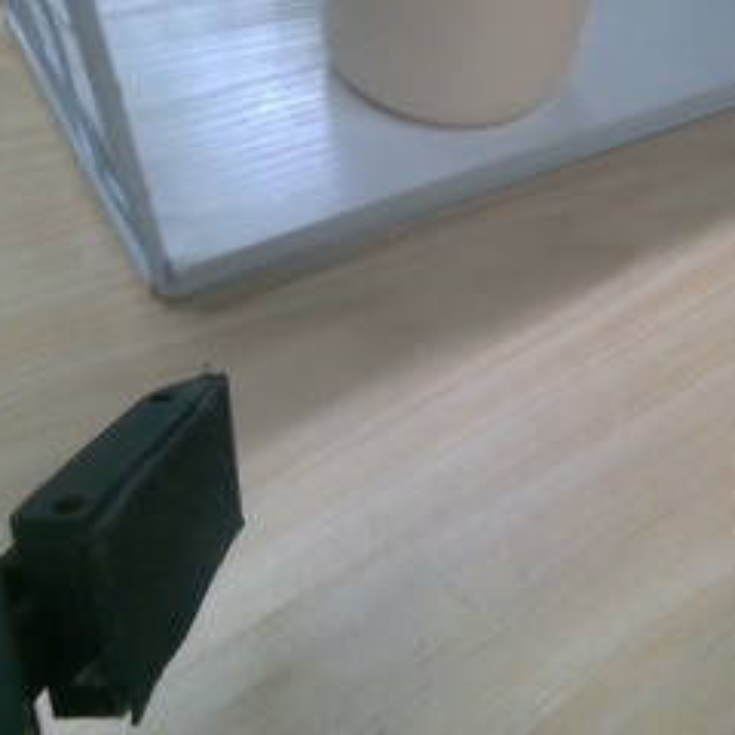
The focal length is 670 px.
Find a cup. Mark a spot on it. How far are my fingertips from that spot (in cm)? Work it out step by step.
Where the fingertips would meet: pixel (482, 412), depth ≈ 11.4 cm
Cup: pixel (460, 62), depth ≈ 19.2 cm
Forward = object depth − fingertip depth = 19.2 − 11.4 = 7.8 cm
Right of the fingertips ≈ 0.0 cm
Down from the fingertips ≈ -9.6 cm
Distance = √(forward² + right² + down²) = √(7.8² + 0.0² + (-9.6)²) = 12.4 cm
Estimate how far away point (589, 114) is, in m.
0.228
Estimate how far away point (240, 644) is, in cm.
13.4
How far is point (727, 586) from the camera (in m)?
0.155
